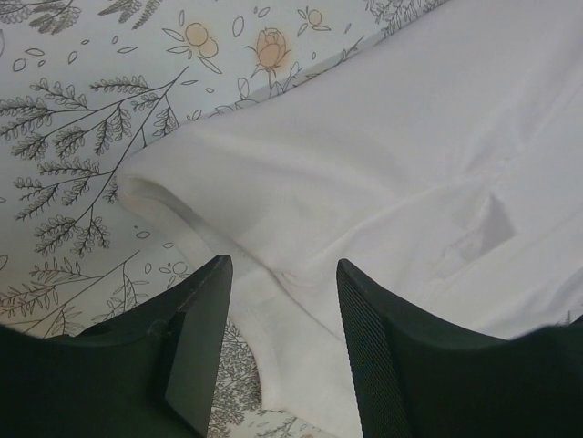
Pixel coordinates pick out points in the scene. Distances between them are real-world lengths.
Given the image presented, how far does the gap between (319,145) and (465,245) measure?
160mm

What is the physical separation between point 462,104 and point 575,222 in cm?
19.3

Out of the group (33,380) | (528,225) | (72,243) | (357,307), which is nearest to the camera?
(33,380)

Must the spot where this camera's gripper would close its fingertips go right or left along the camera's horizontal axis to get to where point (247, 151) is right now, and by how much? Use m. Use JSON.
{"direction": "left", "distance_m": 0.019}

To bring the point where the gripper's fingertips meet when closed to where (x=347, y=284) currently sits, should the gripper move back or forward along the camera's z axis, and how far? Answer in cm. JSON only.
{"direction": "back", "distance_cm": 3.0}

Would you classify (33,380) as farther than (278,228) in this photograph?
No

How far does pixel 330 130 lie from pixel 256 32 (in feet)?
0.222

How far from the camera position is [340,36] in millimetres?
197

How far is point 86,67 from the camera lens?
0.162 m

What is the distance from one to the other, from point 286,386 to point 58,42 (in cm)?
25.7

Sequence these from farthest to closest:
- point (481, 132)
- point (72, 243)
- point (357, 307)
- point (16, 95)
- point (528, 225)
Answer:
point (528, 225) > point (481, 132) > point (72, 243) > point (16, 95) > point (357, 307)

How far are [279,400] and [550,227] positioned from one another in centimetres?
28.3

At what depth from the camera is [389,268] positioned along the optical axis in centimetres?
26.8

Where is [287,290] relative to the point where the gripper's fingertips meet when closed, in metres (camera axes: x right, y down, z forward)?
(0.003, 0.028, 0.093)

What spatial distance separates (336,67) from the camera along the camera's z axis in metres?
0.202

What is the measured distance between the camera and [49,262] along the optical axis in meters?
0.185

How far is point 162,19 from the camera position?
166 mm

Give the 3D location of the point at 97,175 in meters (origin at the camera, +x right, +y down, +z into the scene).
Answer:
(-0.095, -0.023, 0.179)

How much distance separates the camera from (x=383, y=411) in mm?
78

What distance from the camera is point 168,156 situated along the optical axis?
0.187 meters

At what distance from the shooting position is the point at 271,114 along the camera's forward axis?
7.82 inches

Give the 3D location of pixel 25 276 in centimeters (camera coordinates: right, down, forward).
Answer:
(-13.5, 2.8, 18.3)

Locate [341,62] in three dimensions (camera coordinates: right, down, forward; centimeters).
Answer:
(3.2, -9.1, 20.2)

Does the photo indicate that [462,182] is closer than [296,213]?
No

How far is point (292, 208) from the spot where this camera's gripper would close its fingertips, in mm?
78

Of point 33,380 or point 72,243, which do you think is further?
point 72,243

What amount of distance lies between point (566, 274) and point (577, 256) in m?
0.020
